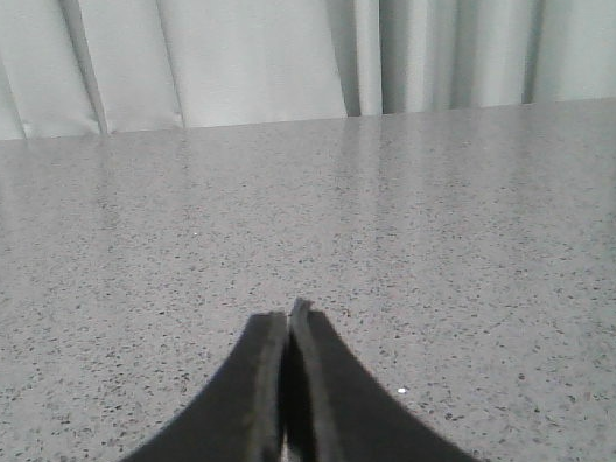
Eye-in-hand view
Along the viewing direction, how far away is the surface at <427, 292>?
30.9 cm
Which is the more distant of the surface at <376, 181> and the surface at <576, 408>?
the surface at <376, 181>
Report the depth value at the surface at <125, 147>.
60.9 cm
